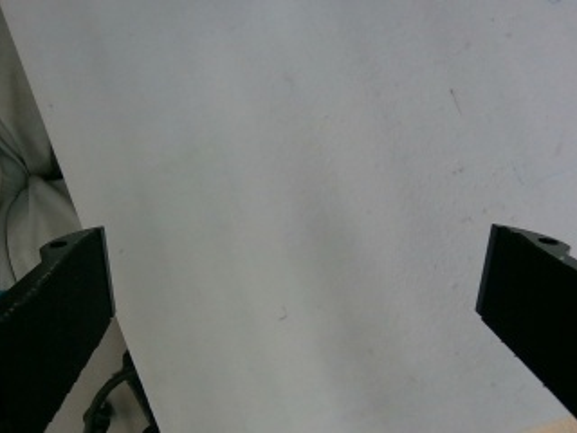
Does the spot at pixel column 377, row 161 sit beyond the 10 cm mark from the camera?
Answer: yes
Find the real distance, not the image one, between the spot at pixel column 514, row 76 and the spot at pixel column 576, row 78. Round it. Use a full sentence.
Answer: The spot at pixel column 514, row 76 and the spot at pixel column 576, row 78 sit about 3 cm from each other.
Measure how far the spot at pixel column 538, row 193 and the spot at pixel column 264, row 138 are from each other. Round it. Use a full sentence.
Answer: The distance separating the spot at pixel column 538, row 193 and the spot at pixel column 264, row 138 is roughly 16 cm.
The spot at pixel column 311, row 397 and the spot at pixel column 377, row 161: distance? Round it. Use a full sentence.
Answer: Taking depth into account, the spot at pixel column 311, row 397 and the spot at pixel column 377, row 161 are 14 cm apart.
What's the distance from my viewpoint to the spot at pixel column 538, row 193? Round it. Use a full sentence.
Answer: The depth at the spot at pixel column 538, row 193 is 23 cm.
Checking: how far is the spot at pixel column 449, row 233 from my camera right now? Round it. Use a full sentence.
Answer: From the lens, the spot at pixel column 449, row 233 is about 23 cm away.
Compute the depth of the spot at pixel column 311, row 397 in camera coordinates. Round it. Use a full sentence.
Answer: The z-distance from the camera to the spot at pixel column 311, row 397 is 23 cm.
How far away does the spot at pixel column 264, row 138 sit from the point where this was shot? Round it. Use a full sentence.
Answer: The estimated depth of the spot at pixel column 264, row 138 from the camera is 24 cm.
